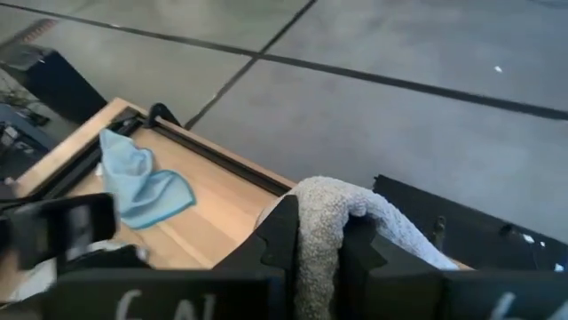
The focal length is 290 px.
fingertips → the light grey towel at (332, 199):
1 inch
